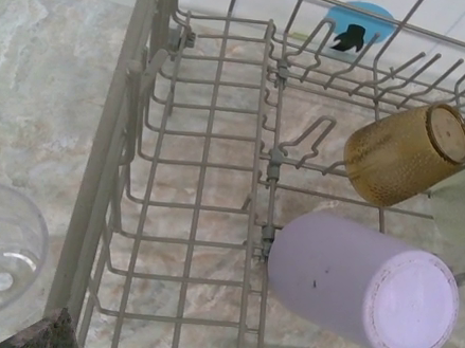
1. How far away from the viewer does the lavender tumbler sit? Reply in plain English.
It's 8.6in away.
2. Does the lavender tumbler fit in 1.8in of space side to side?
no
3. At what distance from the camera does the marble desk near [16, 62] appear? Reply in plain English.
The marble desk sits about 15.1in away.
